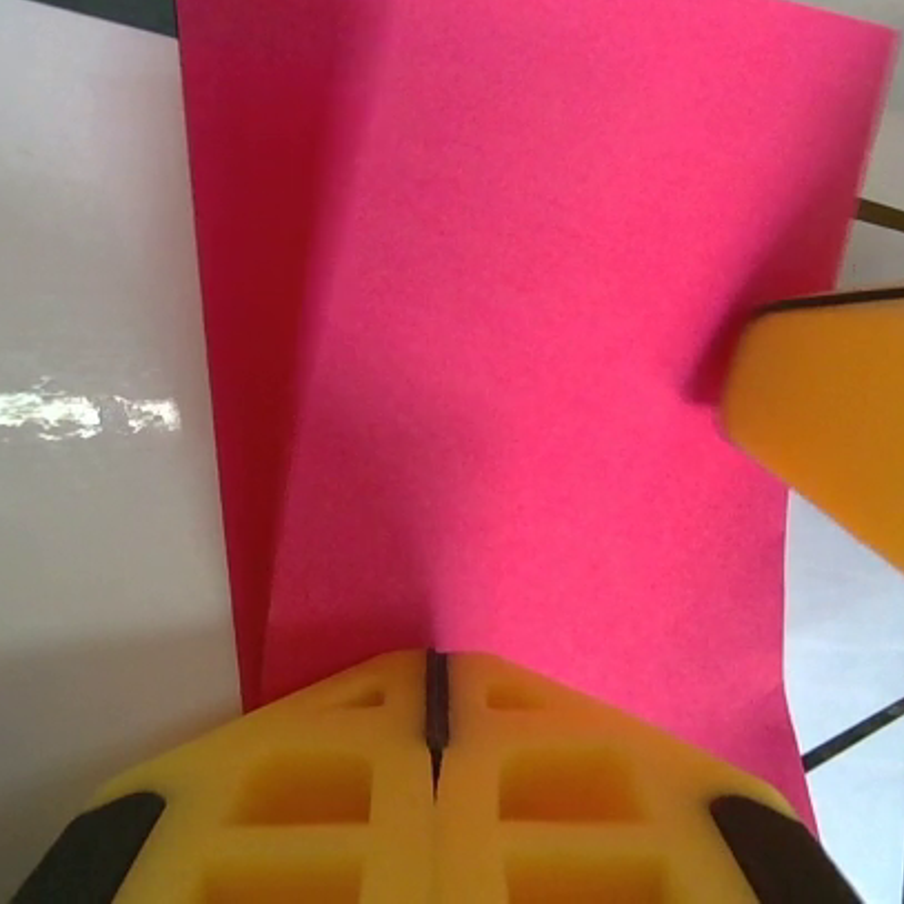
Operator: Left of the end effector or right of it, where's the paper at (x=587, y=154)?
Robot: With the gripper as reference, the paper at (x=587, y=154) sits to the right.
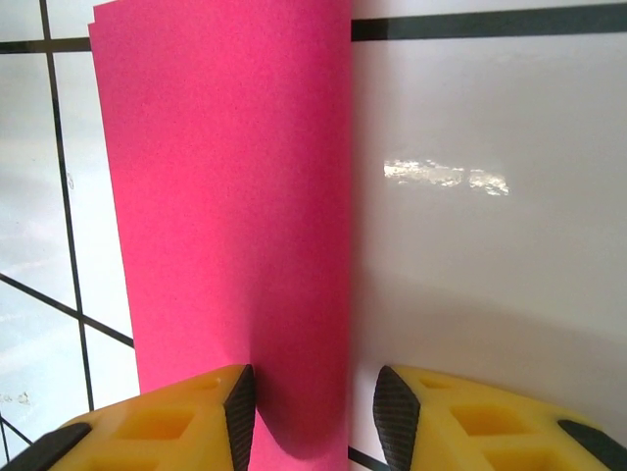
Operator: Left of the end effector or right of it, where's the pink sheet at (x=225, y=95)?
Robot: With the gripper as reference, the pink sheet at (x=225, y=95) sits to the left.
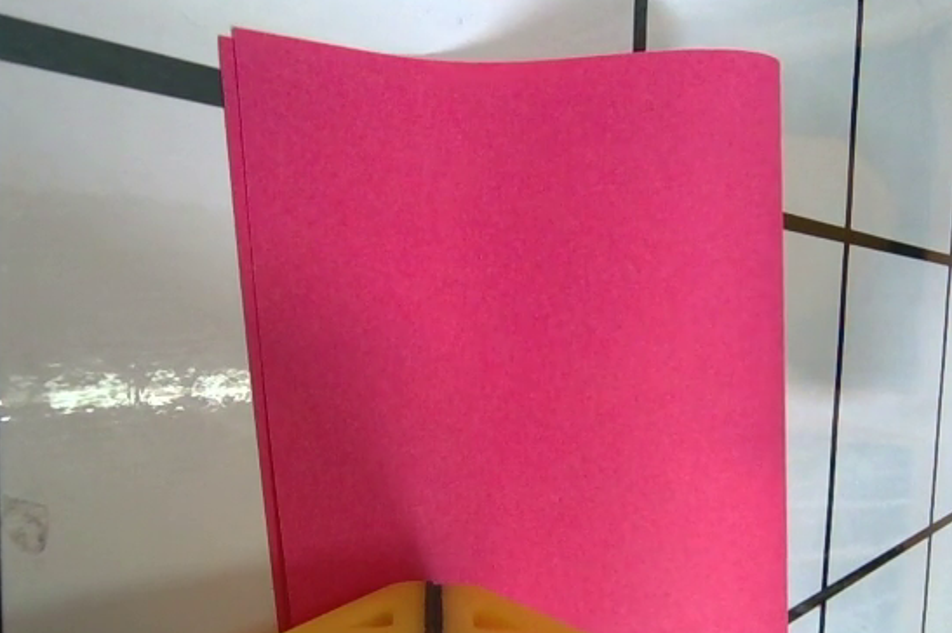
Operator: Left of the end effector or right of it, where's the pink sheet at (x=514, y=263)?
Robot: With the gripper as reference, the pink sheet at (x=514, y=263) sits to the right.
